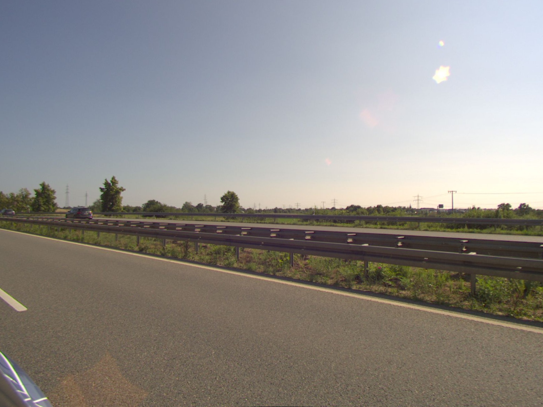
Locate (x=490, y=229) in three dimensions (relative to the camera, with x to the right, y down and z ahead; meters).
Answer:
(11.85, 1.39, 17.98)

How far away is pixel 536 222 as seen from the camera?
1645 cm

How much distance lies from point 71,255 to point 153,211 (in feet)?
125

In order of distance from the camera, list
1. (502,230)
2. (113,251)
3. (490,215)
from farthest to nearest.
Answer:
(490,215)
(502,230)
(113,251)

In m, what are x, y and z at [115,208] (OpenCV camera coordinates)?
(-26.45, 0.81, 58.29)

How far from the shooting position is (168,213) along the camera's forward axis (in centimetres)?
4662

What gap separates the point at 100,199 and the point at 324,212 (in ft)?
143

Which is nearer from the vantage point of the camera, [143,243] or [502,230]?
[143,243]

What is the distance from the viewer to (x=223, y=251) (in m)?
10.5

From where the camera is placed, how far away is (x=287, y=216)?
89.6 feet

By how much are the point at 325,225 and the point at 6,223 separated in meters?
27.2

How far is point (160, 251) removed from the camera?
12042 mm

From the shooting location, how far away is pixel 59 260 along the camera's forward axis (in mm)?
9994

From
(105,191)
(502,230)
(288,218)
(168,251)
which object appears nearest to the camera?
(168,251)

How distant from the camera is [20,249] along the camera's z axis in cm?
1288

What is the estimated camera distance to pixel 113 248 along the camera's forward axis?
1332 centimetres

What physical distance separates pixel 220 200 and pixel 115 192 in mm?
28787

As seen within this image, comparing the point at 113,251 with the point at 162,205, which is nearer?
the point at 113,251

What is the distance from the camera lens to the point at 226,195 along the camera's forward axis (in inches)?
1539

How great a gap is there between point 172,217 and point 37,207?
180 feet

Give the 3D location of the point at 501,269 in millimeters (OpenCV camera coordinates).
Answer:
(3463, 969, 5010)

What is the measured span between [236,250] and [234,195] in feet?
95.8

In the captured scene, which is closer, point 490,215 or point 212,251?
point 212,251
